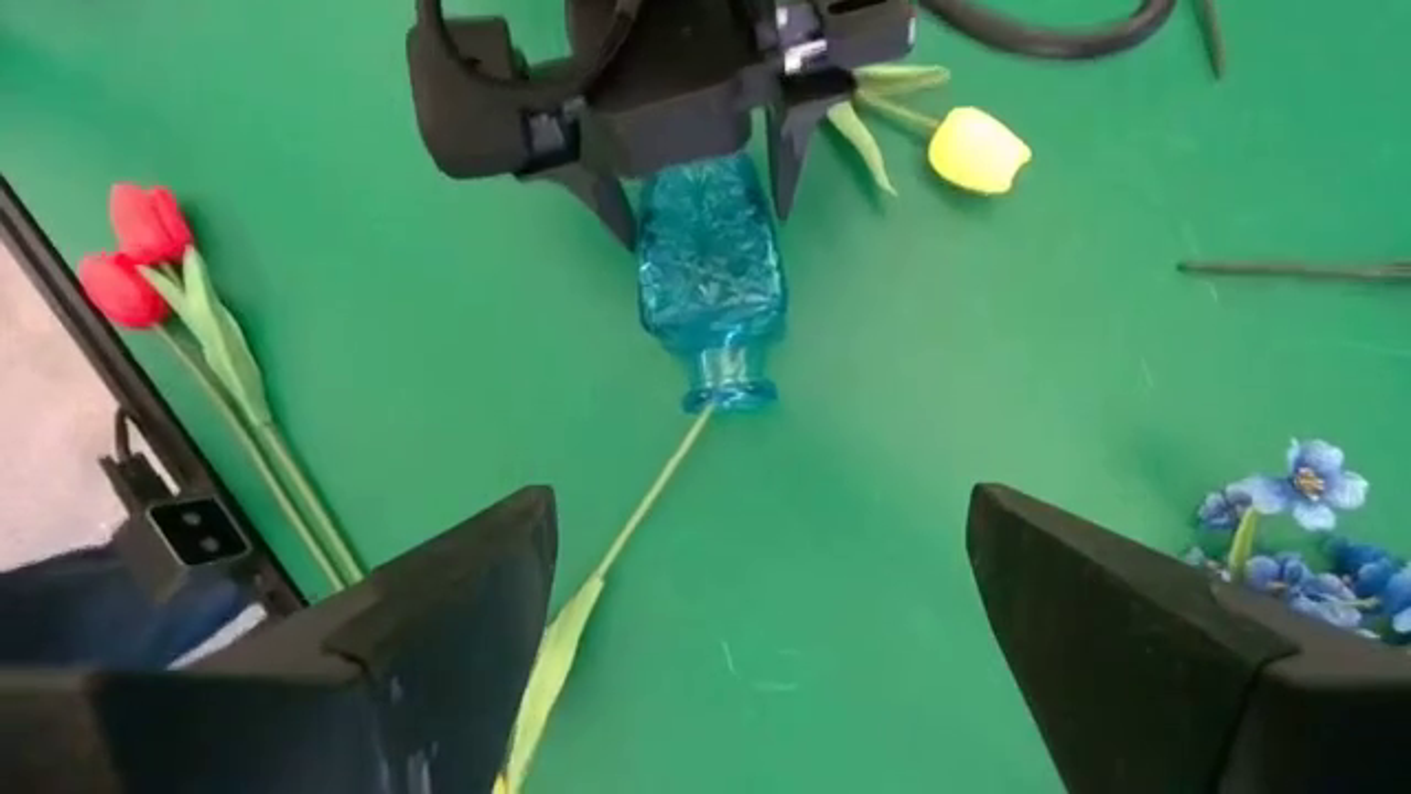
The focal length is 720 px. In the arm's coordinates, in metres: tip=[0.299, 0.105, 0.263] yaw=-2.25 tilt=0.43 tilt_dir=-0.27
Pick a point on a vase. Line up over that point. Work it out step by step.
Vase: pixel (711, 279)
Where the gripper would land: (817, 441)
Offset right in the image ≈ -0.050 m
Offset up in the image ≈ 0.079 m
Image right, in the arm's axes = (cos(yaw), sin(yaw)) = (cos(-2.25), sin(-2.25)) = (-0.628, -0.778)
Image up, in the arm's axes = (-sin(yaw), cos(yaw)) = (0.778, -0.628)
Move = offset right × image right + offset up × image up = -0.050 × (-0.628, -0.778) + 0.079 × (0.778, -0.628) = (0.093, -0.011) m
Target = tip + move = (0.299, 0.105) + (0.093, -0.011) = (0.392, 0.094) m
Distance to move = √(0.093² + (-0.011)²) = 0.094 m
Lined up before moving (within 0.02 m)? 0.094 ≥ 0.02, so no
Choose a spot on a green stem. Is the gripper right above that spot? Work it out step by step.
Green stem: pixel (629, 530)
Where the gripper would land: (817, 441)
Offset right in the image ≈ -0.101 m
Offset up in the image ≈ -0.050 m
Image right, in the arm's axes = (cos(yaw), sin(yaw)) = (cos(-2.25), sin(-2.25)) = (-0.628, -0.778)
Image up, in the arm's axes = (-sin(yaw), cos(yaw)) = (0.778, -0.628)
Move = offset right × image right + offset up × image up = -0.101 × (-0.628, -0.778) + (-0.050) × (0.778, -0.628) = (0.025, 0.110) m
Target = tip + move = (0.299, 0.105) + (0.025, 0.110) = (0.324, 0.215) m
Distance to move = √(0.025² + 0.110²) = 0.113 m
Lined up (within 0.02 m)? 0.113 ≥ 0.02, so no
